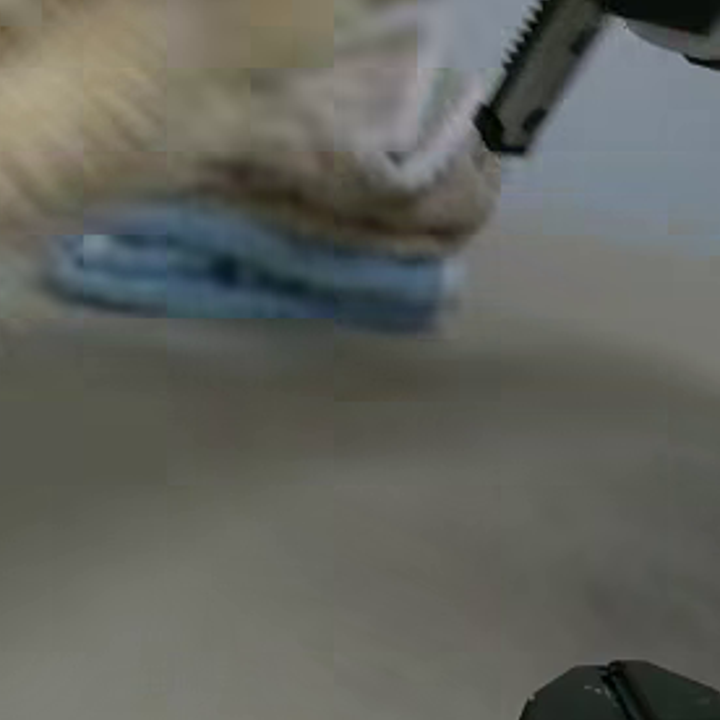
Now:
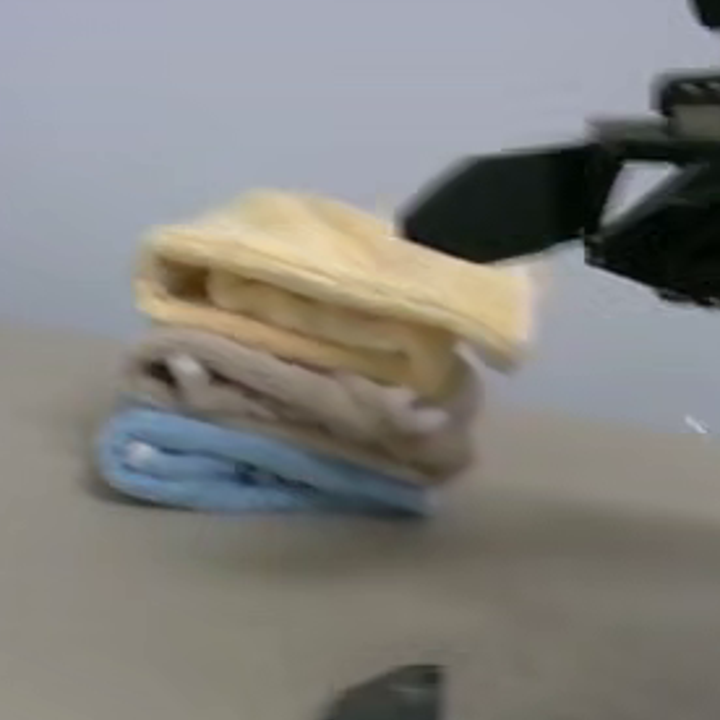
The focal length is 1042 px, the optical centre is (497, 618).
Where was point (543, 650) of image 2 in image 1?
[574, 492]
